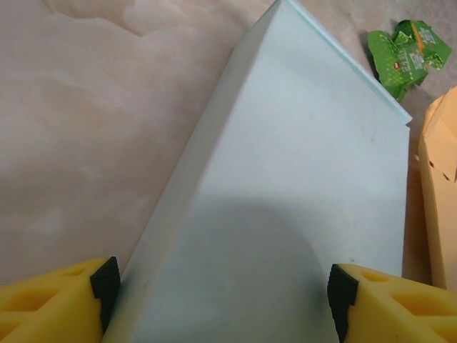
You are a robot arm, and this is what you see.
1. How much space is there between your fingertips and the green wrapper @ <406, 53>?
approximately 265 millimeters
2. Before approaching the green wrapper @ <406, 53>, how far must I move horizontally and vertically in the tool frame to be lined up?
right 161 millimeters, then up 59 millimeters
